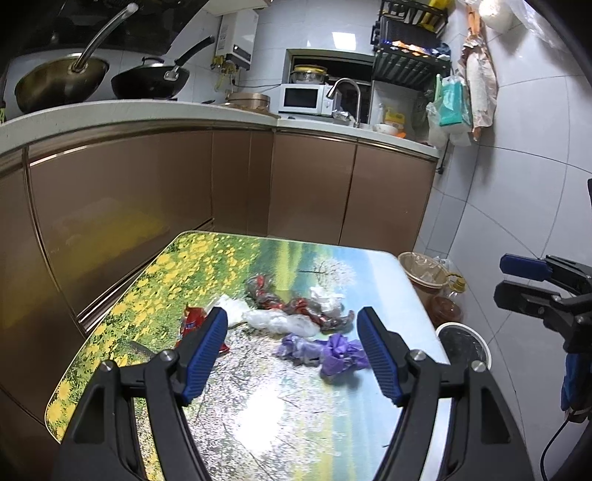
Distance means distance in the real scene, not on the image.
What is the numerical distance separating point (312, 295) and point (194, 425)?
0.256m

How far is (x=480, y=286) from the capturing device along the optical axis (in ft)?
2.164

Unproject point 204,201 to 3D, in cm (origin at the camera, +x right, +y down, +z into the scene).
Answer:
(-29.0, -15.6, 68.9)

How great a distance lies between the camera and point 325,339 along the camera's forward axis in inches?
12.58

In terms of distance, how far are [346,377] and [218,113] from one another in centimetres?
75.1

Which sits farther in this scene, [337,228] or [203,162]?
[337,228]

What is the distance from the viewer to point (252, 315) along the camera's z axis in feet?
1.026

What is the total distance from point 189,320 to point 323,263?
0.327 meters

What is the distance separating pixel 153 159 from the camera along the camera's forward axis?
0.425 meters

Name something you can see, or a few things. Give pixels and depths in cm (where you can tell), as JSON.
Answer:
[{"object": "landscape-print table", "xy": [259, 426], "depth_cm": 19.4}, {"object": "round white container", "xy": [463, 344], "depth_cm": 58.9}, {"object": "tiled wall", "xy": [518, 185]}, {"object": "lined bin", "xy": [422, 266], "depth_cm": 97.7}, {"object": "red snack packet", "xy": [192, 322], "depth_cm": 25.5}, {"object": "purple plastic bag", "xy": [333, 352], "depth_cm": 24.5}]

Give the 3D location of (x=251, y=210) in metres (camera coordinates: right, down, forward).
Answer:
(-0.208, -0.188, 1.098)

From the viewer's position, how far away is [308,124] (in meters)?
1.069

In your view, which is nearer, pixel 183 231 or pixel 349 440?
pixel 349 440

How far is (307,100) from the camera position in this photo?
1441 millimetres

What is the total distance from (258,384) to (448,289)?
32.05 inches

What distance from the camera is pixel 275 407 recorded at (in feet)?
0.715

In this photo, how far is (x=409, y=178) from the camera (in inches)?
41.67

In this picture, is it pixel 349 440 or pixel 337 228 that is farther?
pixel 337 228
